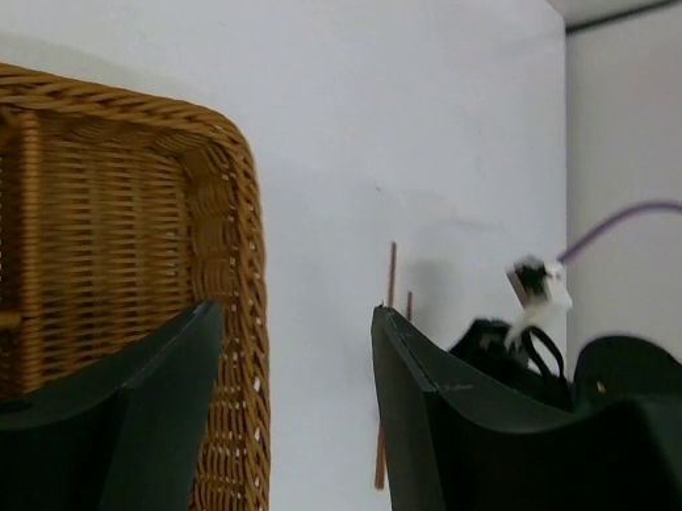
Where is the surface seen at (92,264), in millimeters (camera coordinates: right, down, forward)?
(-139, 5, 281)

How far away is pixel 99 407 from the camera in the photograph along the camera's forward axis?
2.83 inches

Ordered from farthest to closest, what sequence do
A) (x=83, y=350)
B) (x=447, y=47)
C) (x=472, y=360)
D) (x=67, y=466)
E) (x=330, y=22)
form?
1. (x=447, y=47)
2. (x=330, y=22)
3. (x=472, y=360)
4. (x=83, y=350)
5. (x=67, y=466)

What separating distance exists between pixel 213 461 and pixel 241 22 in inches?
11.82

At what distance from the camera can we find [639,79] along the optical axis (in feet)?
2.66

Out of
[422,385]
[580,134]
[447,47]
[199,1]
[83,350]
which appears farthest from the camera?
[580,134]

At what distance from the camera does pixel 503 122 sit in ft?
2.25

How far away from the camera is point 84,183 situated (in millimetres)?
278

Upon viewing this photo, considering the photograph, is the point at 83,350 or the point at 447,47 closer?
the point at 83,350

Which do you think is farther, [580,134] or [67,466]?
[580,134]

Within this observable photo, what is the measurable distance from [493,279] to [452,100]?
0.22 meters

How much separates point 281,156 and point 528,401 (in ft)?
1.11

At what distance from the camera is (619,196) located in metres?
0.82

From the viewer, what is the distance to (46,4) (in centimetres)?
27.0

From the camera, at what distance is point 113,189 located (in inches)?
11.45

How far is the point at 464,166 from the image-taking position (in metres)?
0.61

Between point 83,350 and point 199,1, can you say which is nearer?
point 83,350

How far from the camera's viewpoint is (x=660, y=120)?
0.79m

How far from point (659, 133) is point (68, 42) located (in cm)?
81.0

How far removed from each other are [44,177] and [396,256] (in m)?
0.32

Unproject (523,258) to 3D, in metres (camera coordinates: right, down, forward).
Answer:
(0.251, 0.004, 0.724)

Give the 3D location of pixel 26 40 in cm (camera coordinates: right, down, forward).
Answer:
(-16.7, -11.4, 26.3)

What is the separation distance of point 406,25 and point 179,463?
51.1 centimetres
